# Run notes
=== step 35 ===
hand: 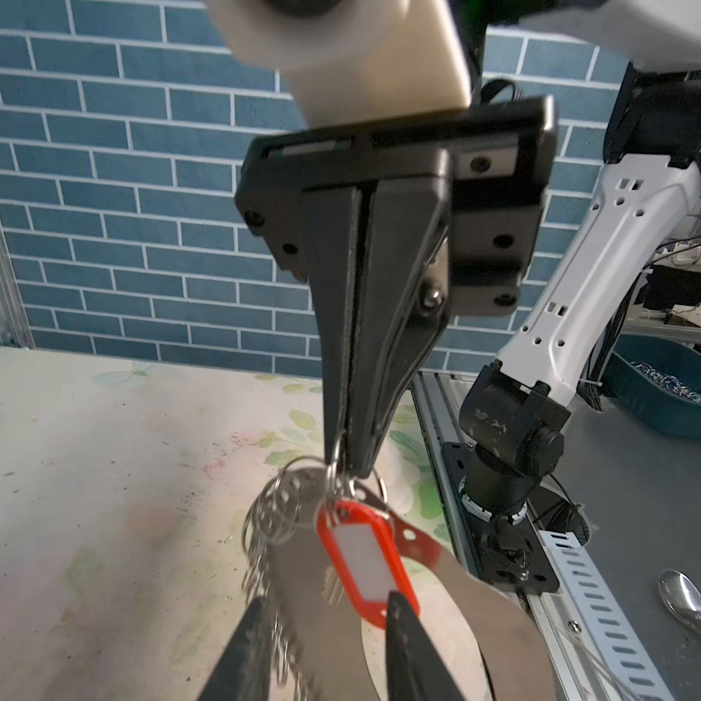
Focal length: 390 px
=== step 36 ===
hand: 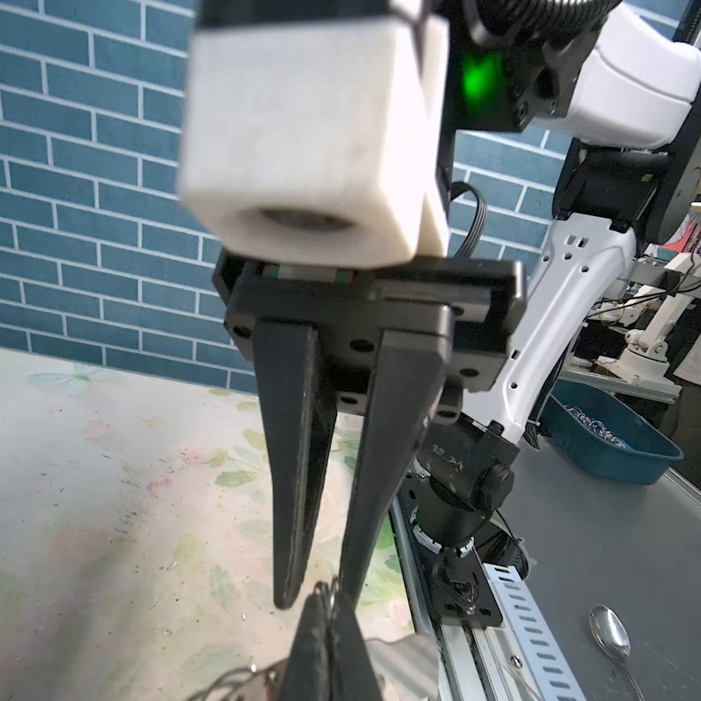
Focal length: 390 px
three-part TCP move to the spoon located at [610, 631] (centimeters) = right: 26.9 / down: 28.2 / forward: 16.6
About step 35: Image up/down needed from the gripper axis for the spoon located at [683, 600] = down
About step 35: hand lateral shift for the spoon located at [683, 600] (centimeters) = right: 31.6
